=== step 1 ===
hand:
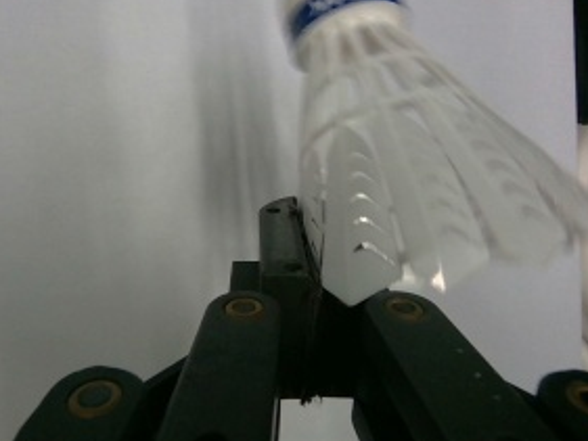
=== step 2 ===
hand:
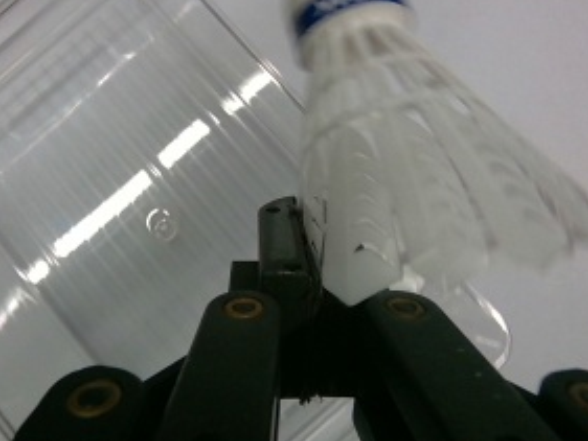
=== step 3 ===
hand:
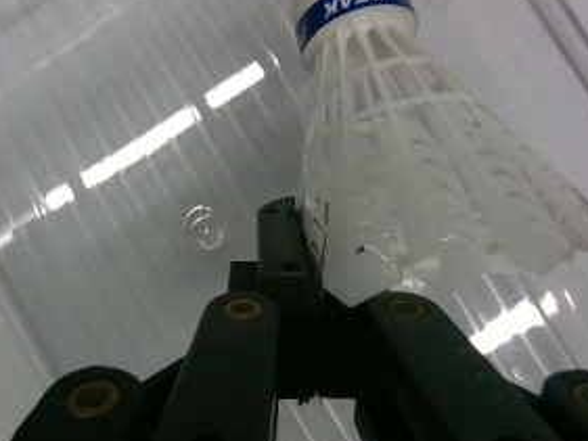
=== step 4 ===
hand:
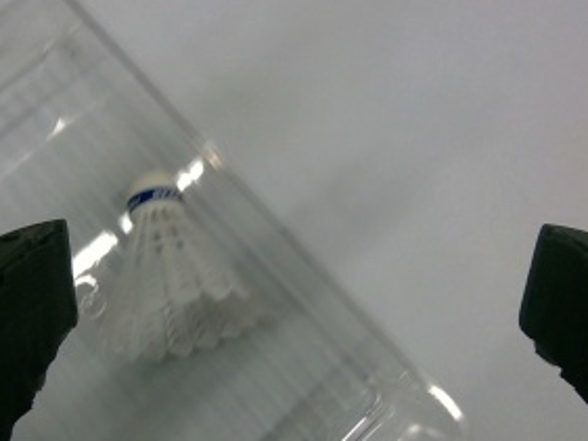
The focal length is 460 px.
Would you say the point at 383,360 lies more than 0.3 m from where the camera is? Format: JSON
{"answer": false}

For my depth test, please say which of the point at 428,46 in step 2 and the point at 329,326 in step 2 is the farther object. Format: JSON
{"answer": "point at 428,46 in step 2"}

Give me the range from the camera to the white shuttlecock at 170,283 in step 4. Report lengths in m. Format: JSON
{"answer_m": 0.208}

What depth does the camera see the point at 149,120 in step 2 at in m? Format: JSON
{"answer_m": 0.235}

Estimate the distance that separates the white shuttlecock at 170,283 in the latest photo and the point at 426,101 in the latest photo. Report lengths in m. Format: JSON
{"answer_m": 0.159}

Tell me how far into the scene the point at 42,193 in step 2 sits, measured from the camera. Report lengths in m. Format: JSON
{"answer_m": 0.230}

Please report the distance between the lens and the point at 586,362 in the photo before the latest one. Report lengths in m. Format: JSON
{"answer_m": 0.143}

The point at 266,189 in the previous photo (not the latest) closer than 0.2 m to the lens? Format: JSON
{"answer": true}

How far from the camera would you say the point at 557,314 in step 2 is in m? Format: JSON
{"answer_m": 0.235}

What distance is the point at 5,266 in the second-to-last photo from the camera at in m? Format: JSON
{"answer_m": 0.148}

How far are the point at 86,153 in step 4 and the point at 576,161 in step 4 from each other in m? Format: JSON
{"answer_m": 0.248}

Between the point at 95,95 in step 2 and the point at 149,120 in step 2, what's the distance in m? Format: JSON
{"answer_m": 0.033}

